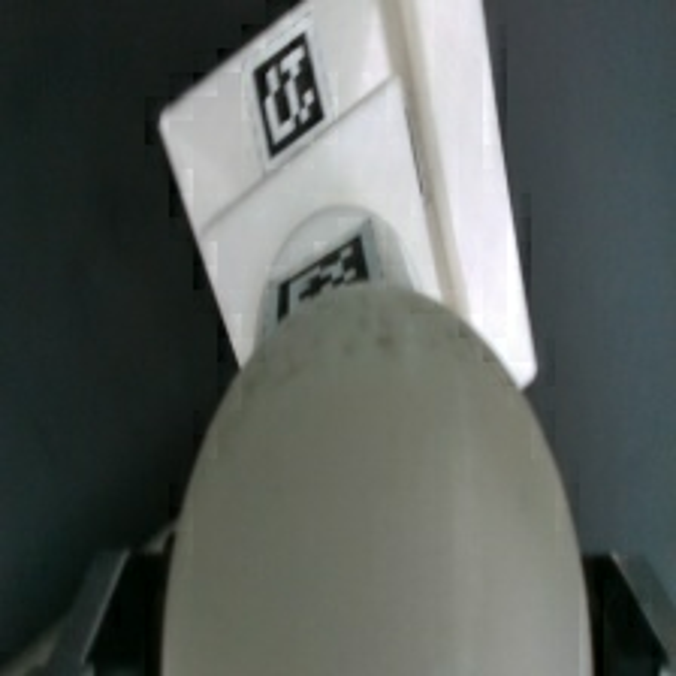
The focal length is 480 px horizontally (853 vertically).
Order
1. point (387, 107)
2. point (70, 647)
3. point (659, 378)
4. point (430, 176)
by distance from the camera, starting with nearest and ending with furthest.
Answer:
1. point (70, 647)
2. point (387, 107)
3. point (430, 176)
4. point (659, 378)

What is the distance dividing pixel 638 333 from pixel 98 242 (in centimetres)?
23.6

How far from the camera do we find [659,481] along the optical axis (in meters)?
0.247

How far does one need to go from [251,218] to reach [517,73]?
12.1 cm

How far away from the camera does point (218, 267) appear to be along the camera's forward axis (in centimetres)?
12.5

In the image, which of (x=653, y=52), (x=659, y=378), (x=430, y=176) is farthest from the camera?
(x=659, y=378)

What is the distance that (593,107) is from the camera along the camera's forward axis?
19.7cm

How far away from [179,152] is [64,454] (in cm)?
9.1

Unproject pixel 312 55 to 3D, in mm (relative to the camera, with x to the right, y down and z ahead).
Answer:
(-10, -53, 161)

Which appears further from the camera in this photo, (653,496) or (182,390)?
(653,496)

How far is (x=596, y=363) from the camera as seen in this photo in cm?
22.5

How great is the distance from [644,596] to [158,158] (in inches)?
6.50

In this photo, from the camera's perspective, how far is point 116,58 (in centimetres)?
16.8

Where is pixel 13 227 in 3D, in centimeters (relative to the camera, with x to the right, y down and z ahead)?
(-12.1, -2.2, 17.5)

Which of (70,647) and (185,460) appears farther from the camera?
(185,460)

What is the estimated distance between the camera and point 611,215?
21.0 centimetres

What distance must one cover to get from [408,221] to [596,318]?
0.134 meters

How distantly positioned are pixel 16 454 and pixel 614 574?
21.1 cm

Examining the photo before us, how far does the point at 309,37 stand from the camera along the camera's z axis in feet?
0.530

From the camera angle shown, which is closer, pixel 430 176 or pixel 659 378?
pixel 430 176

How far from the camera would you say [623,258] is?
0.215 meters

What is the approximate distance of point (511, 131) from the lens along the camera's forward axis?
195mm

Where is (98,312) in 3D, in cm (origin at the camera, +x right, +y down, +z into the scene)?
(-9.5, -0.4, 18.6)
